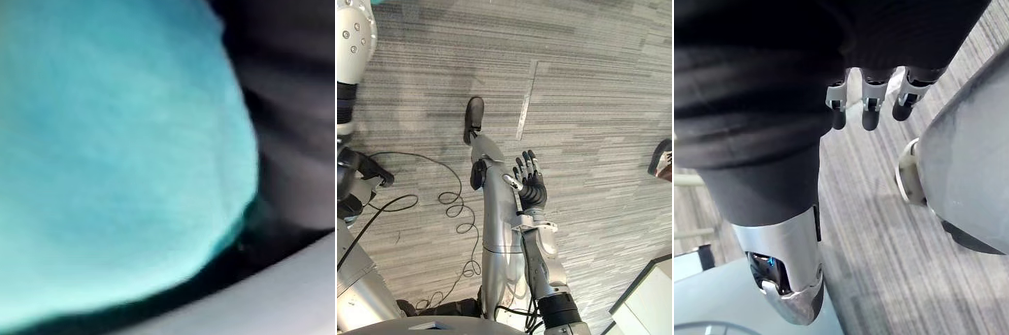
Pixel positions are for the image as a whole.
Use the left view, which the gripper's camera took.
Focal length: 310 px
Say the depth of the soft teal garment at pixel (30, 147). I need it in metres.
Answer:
0.048
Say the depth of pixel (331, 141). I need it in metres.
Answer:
0.070
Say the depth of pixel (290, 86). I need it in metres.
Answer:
0.054
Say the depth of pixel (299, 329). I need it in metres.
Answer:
0.084
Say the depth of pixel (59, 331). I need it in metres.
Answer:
0.066
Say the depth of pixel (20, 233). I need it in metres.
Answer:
0.052
